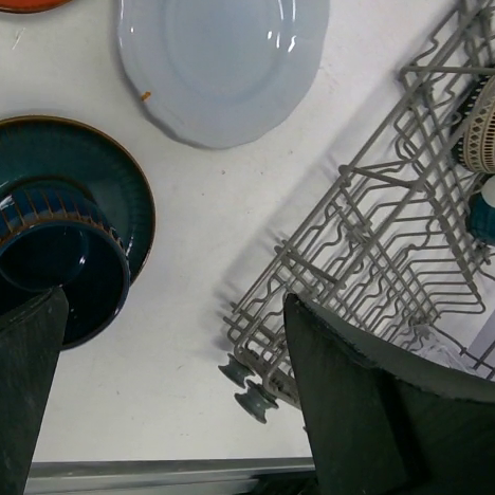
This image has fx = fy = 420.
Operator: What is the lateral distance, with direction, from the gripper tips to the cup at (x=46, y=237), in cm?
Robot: left by 8.7
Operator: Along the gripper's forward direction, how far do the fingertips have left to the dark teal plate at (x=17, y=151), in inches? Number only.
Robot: 4.3
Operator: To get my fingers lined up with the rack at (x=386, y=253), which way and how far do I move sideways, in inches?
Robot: right by 8.5
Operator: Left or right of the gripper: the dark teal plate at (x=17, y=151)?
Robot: left
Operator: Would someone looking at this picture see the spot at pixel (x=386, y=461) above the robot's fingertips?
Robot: no
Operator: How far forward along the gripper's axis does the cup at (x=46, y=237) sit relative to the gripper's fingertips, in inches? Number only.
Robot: 3.5
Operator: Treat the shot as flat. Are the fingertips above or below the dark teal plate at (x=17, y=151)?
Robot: below
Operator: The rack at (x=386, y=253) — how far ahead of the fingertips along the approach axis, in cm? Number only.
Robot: 20.4
